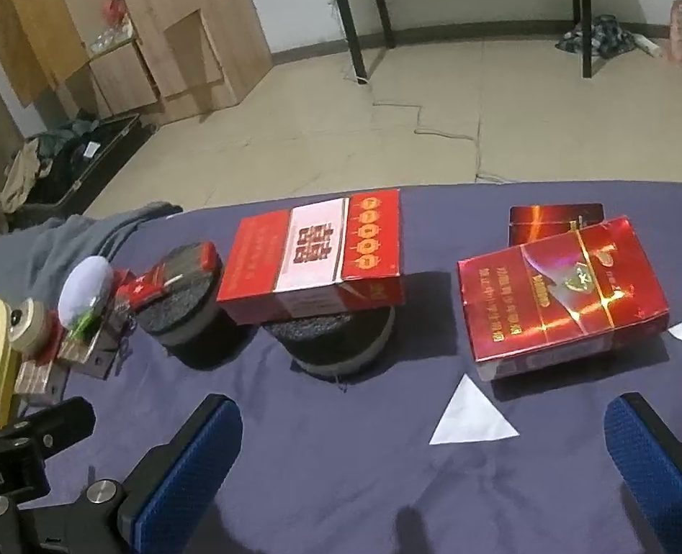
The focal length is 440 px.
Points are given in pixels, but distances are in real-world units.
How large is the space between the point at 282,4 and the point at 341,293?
2.016 metres

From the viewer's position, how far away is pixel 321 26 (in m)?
1.784

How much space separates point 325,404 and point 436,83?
146.4 centimetres

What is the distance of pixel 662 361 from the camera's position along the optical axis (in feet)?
0.550

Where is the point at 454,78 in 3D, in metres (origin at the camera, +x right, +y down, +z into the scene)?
(0.390, -0.715, 1.427)

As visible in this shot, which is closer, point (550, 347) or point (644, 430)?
point (644, 430)

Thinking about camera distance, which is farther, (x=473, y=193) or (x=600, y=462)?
(x=473, y=193)

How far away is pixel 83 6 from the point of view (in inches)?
61.08

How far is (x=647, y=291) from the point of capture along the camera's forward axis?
14.6 centimetres

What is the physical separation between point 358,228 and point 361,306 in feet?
0.113

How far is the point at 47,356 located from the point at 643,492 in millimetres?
387

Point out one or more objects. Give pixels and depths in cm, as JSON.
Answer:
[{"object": "shiny red box", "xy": [561, 296], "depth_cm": 16.3}]

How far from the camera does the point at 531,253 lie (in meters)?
0.179

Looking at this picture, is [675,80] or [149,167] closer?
[675,80]

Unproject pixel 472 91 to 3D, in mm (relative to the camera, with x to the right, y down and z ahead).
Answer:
(428, -629, 1342)

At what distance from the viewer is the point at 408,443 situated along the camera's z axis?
0.192 m

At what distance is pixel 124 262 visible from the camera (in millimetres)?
363

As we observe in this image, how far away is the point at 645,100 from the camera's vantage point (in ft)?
3.566
